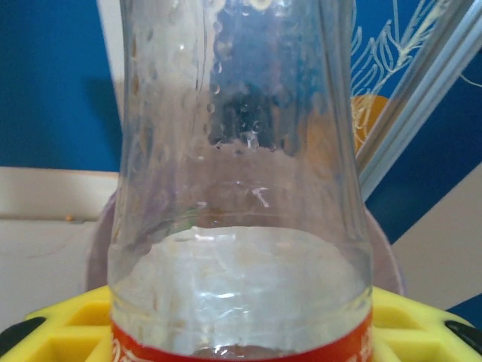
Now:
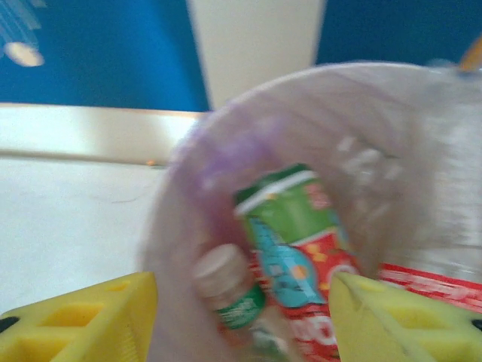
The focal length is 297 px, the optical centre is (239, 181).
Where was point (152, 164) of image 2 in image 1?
[69, 219]
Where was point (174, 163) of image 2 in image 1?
[107, 205]
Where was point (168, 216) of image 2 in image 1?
[103, 241]
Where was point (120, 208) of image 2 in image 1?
[35, 262]
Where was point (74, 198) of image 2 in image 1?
out of view
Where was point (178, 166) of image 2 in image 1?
[110, 207]
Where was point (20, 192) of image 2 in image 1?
out of view
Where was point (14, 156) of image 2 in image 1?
out of view
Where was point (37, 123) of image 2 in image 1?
out of view
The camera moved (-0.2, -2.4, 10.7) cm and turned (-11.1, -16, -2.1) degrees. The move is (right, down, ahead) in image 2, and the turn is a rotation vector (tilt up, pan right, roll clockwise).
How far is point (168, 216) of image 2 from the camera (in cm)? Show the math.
Same point in image 1: (103, 241)
Lens distortion: small
With the camera's turn undone = (103, 241) rotated by (11.1, 16, 2.1) degrees = (195, 177)
Parallax in y = 177 − 216 = -39 px
Pixels from centre = 177 − 181 = -4 px
Depth = (focal length × move down − pixels from centre × move ahead) / parallax = (297 × (-2.4) − (-4) × 10.7) / (-39) = (-712.8 − (-42.8)) / (-39) = -670 / (-39) = 17.2 cm
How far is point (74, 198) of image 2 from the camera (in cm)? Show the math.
Same point in image 1: out of view, so can't triangulate
Estimated depth ≈ 50.7 cm
